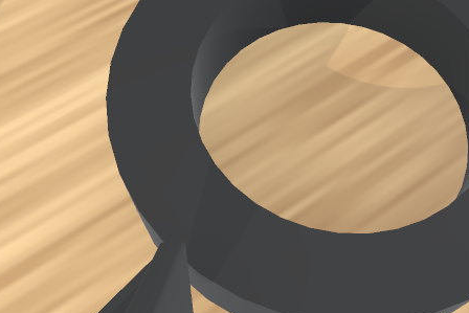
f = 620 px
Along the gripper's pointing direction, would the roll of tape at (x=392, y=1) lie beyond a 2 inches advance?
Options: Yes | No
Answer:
Yes
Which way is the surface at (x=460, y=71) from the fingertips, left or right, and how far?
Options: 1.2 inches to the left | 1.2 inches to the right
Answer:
1.2 inches to the right
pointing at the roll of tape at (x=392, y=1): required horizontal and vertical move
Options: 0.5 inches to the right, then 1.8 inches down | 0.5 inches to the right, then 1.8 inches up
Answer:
0.5 inches to the right, then 1.8 inches up
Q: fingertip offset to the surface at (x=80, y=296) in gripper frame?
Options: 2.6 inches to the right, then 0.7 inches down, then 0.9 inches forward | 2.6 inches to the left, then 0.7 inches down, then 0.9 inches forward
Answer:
2.6 inches to the left, then 0.7 inches down, then 0.9 inches forward
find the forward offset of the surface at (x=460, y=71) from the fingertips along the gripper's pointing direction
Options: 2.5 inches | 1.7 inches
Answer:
2.5 inches
